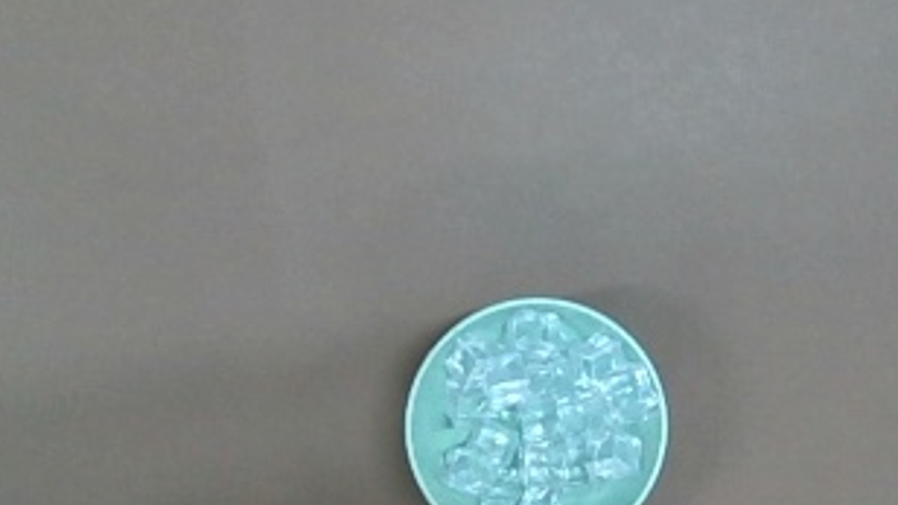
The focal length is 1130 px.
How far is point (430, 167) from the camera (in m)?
0.62
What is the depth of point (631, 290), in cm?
62.8
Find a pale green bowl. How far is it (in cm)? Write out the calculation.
Position in the image: (535, 424)
Edges: (406, 427), (669, 427)
Size in the image = 669 - 406 = 263 px
Real size ≈ 13.6 cm
Depth = focal length · real size / size in the image = 1130 · 13.6 / 263 = 58.4 cm
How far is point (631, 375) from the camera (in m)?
0.59
